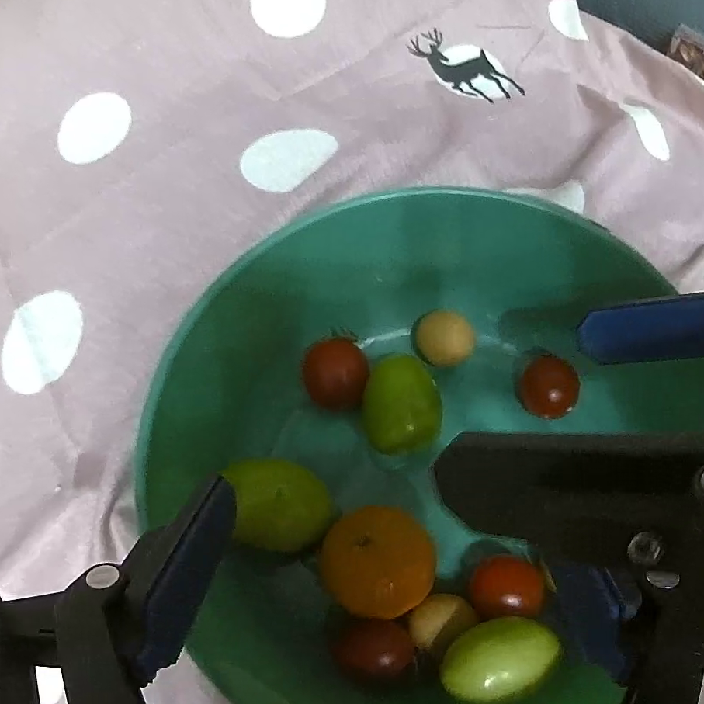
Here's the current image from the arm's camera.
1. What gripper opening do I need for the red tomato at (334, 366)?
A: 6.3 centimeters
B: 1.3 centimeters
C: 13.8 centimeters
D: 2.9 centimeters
D
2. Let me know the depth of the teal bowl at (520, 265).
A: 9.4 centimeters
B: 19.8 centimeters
B
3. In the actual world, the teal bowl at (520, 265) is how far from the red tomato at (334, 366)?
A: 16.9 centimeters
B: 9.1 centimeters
B
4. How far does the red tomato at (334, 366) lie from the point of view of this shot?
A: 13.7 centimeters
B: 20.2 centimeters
B
